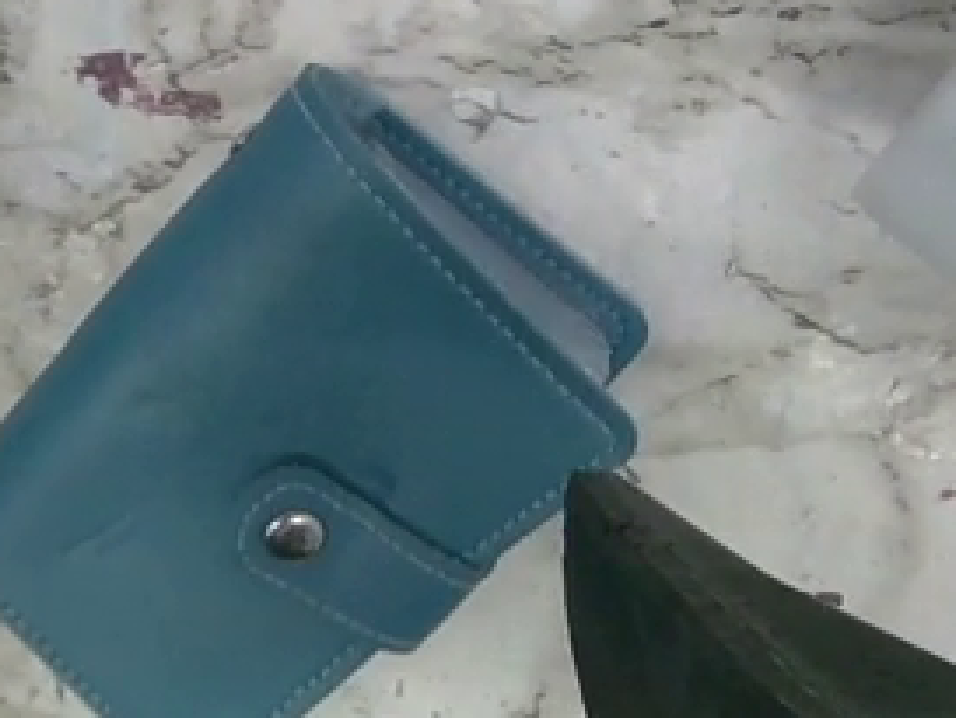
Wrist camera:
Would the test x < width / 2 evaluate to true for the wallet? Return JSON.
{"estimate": "yes"}
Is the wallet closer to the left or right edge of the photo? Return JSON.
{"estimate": "left"}
